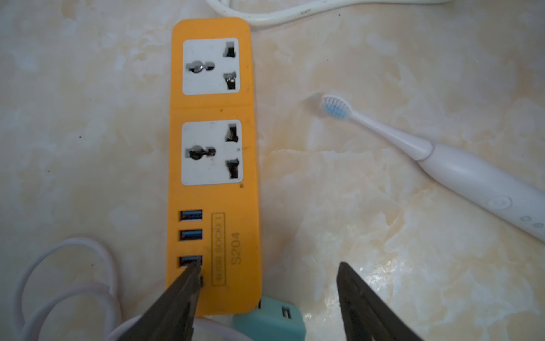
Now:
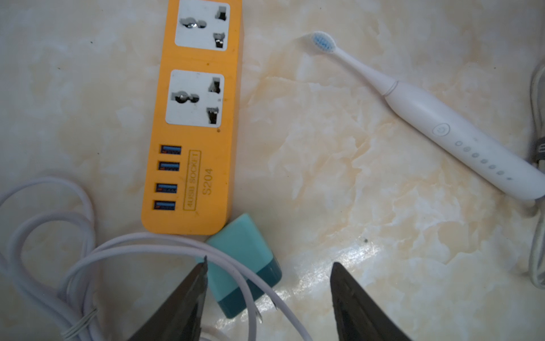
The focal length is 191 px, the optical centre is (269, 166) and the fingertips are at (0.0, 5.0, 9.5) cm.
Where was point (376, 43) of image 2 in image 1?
[398, 92]
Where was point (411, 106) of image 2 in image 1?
[456, 175]
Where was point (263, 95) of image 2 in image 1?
[271, 173]
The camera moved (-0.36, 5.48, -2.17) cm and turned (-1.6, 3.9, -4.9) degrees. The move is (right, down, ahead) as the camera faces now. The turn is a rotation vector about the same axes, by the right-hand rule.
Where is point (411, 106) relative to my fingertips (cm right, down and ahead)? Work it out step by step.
Match in image 1: (456, 175)
Lens distortion: small
Corrected for the turn = (456, 175) rotated by (1.6, -3.9, 4.9) degrees = (431, 184)
Parallax in y = 184 - 106 = 78 px
Pixels from centre = 184 - 166 = 18 px
Depth = (focal length * move down - pixels from centre * move ahead) / parallax = (191 * 5.48 - 18 * (-2.17)) / 78 = (1046.68 - (-39.06)) / 78 = 1085.74 / 78 = 13.9 cm
Right of the camera ≈ 10.3 cm
Down from the camera ≈ -4.1 cm
Offset = (right, down, depth) - fingertips = (10.3, -4.1, 13.9) - (0.0, 5.0, 9.5) = (10.3, -9.1, 4.4) cm
Would the fingertips close on that exact spot? no
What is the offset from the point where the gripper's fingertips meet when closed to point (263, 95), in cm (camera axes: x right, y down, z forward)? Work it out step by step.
Match in image 1: (271, 173)
Lens distortion: small
Corrected for the turn = (271, 173) rotated by (1.6, -3.9, 4.9) degrees = (258, 167)
Parallax in y = 167 - 95 = 72 px
Pixels from centre = 167 - 166 = 1 px
Depth = (focal length * move down - pixels from centre * move ahead) / parallax = (191 * 5.48 - 1 * (-2.17)) / 72 = (1046.68 - (-2.17)) / 72 = 1048.85 / 72 = 14.6 cm
Right of the camera ≈ -0.5 cm
Down from the camera ≈ -5.1 cm
Offset = (right, down, depth) - fingertips = (-0.5, -5.1, 14.6) - (0.0, 5.0, 9.5) = (-0.5, -10.1, 5.1) cm
Would the fingertips close on that exact spot? no
